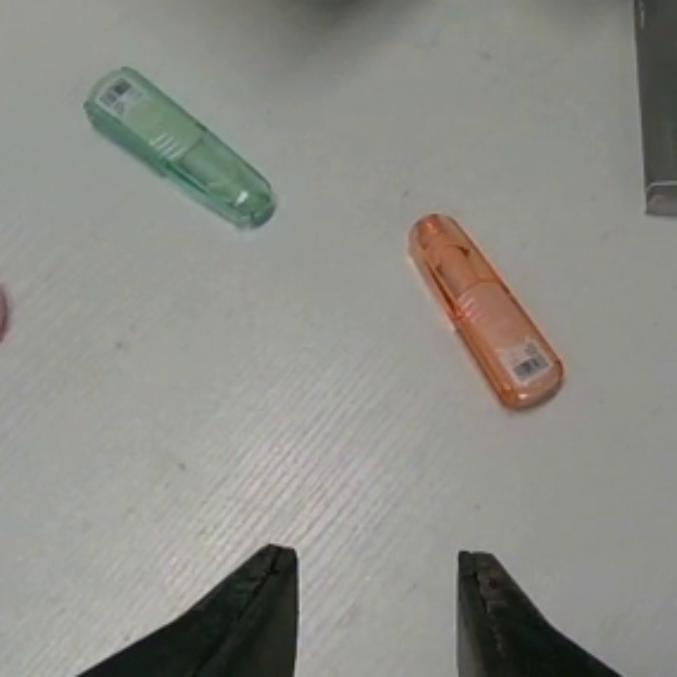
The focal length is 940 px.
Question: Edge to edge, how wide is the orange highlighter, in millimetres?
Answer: 25 millimetres

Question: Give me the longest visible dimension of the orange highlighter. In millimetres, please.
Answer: 86 millimetres

